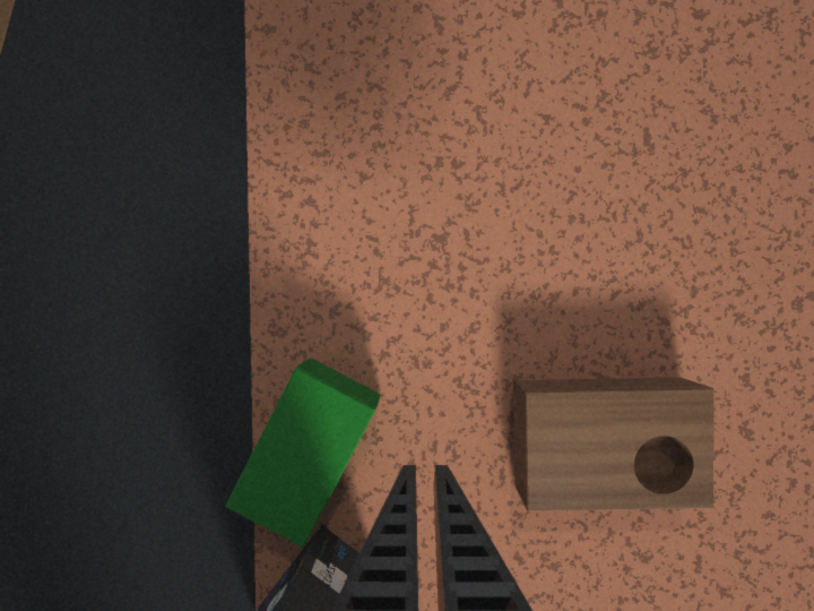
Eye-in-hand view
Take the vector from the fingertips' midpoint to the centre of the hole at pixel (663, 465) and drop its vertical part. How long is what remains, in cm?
10.5 cm

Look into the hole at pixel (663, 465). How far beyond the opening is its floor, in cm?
1.1 cm

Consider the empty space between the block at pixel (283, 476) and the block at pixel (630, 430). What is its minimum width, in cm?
6.4 cm

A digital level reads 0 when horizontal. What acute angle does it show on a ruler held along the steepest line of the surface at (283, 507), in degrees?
0 deg

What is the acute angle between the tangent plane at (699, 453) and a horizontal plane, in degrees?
0 deg

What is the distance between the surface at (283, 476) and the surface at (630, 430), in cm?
15.0 cm

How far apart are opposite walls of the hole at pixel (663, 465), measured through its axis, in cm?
2.5 cm

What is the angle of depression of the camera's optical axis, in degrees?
87 deg

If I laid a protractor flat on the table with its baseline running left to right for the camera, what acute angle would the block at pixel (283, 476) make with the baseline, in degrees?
63 deg

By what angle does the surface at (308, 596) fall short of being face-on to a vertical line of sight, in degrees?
90 deg

